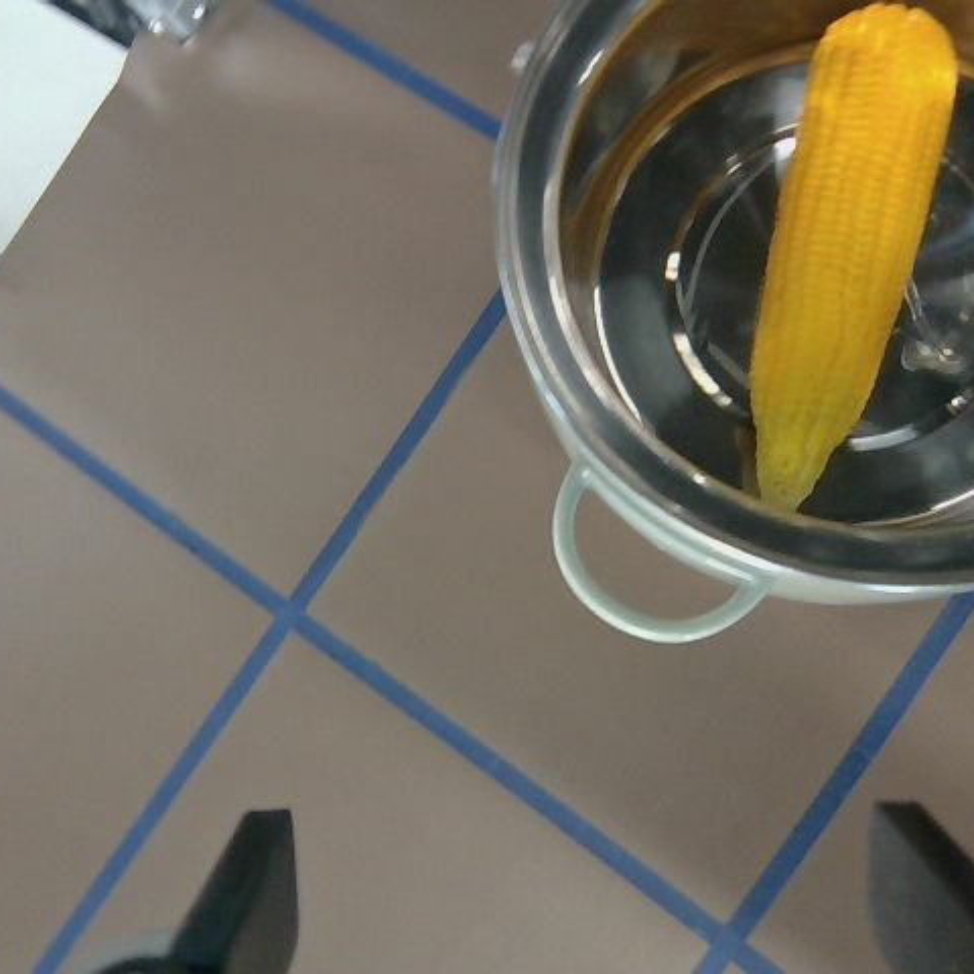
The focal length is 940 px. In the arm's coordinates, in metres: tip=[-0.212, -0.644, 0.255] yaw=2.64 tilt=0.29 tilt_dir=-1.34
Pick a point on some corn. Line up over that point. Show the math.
Corn: at (881, 86)
Where the gripper would land: (642, 684)
Error right in the image ≈ 0.090 m
Error up in the image ≈ 0.209 m
Image right, in the arm's axes = (cos(yaw), sin(yaw)) = (cos(2.64), sin(2.64)) = (-0.877, 0.481)
Image up, in the arm's axes = (-sin(yaw), cos(yaw)) = (-0.481, -0.877)
Move = error right × image right + error up × image up = 0.090 × (-0.877, 0.481) + 0.209 × (-0.481, -0.877) = (-0.179, -0.140) m
Goal = tip + move = (-0.212, -0.644) + (-0.179, -0.140) = (-0.391, -0.784) m
Length of the move = √((-0.179)² + (-0.140)²) = 0.227 m
Lined up before moving (within 0.02 m)? 0.227 ≥ 0.02, so no
